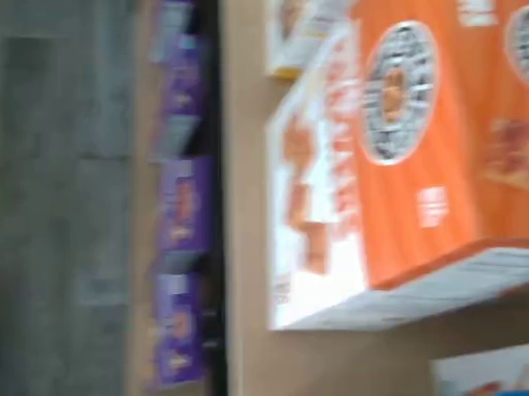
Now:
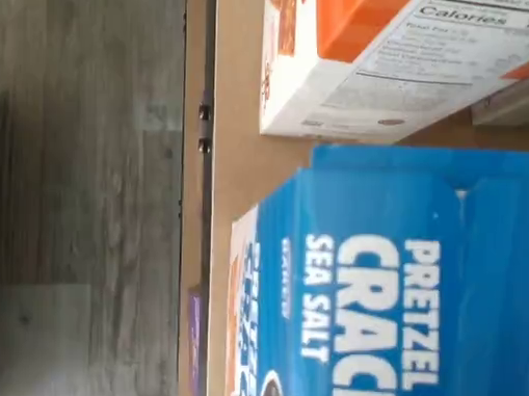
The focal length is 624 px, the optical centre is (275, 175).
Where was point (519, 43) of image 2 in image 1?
[515, 281]
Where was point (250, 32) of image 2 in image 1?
[259, 243]
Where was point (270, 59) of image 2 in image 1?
[288, 271]
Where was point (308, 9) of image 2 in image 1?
[346, 248]
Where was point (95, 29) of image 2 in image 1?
[38, 209]
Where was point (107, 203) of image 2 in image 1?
[45, 386]
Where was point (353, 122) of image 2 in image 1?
[363, 322]
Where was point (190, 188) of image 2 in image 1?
[136, 365]
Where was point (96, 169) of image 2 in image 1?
[34, 351]
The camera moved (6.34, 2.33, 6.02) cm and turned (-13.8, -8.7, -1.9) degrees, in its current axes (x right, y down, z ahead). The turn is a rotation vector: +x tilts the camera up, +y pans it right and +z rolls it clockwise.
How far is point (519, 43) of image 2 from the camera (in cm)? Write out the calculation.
Match in image 1: (515, 281)
Lens distortion: small
Corrected for the turn = (515, 281) rotated by (13.8, 8.7, 1.9) degrees = (626, 142)
Disparity in x = 626 - 519 = 107 px
Pixels from centre = 626 - 275 = 351 px
Depth = (focal length * move right - pixels from centre * move ahead) / disparity = (624 * 6.34 - 351 * 6.02) / 107 = (3956.16 - 2113.02) / 107 = 1843.14 / 107 = 17.2 cm
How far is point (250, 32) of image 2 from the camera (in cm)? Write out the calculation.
Match in image 1: (259, 243)
Lens distortion: small
Corrected for the turn = (259, 243) rotated by (13.8, 8.7, 1.9) degrees = (355, 93)
Disparity in x = 355 - 250 = 105 px
Pixels from centre = 355 - 275 = 80 px
Depth = (focal length * move right - pixels from centre * move ahead) / disparity = (624 * 6.34 - 80 * 6.02) / 105 = (3956.16 - 481.6) / 105 = 3474.56 / 105 = 33.1 cm
